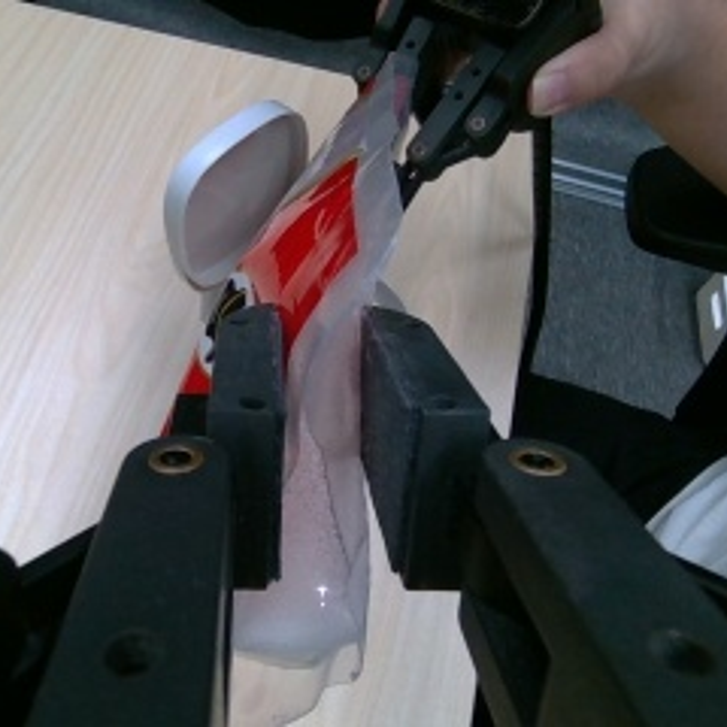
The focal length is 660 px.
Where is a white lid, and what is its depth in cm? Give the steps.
Pixel: (237, 174)
Opposite edges: (175, 261), (282, 106)
Span in the image = √((282 - 175)² + (261 - 106)²) = 188 px
True span ≈ 7.4 cm
Distance from the camera = focal length · true span / span in the image = 660 · 7.4 / 188 = 26.0 cm
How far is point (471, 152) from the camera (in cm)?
26.6
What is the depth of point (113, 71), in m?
0.52
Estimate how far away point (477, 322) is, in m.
0.43
